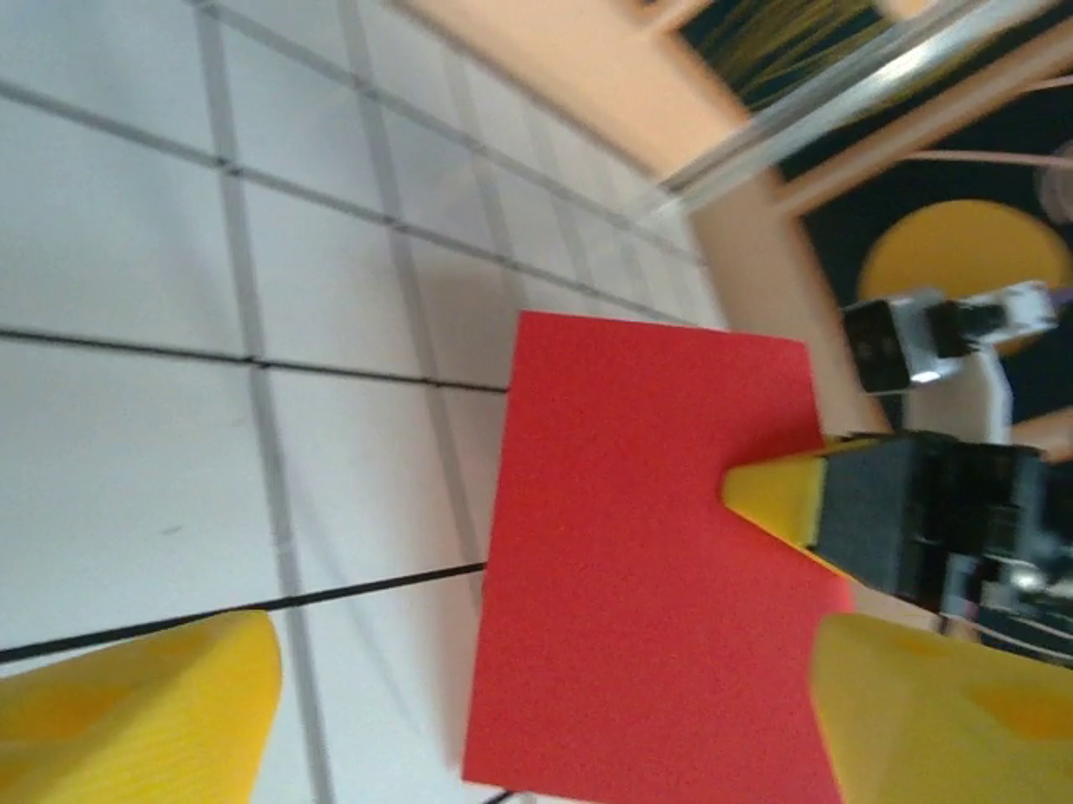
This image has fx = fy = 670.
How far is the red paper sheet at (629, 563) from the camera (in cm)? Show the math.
Physical size ≈ 14.2 cm
Opposite edges: (491, 549), (846, 585)
Apparent size = √((846 − 491)² + (585 − 549)²) = 357 px
Depth = focal length × physical size ÷ apparent size = 670 × 14.2 ÷ 357 = 26.6 cm
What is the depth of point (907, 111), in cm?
72.6
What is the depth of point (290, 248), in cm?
31.6
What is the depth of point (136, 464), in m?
0.23
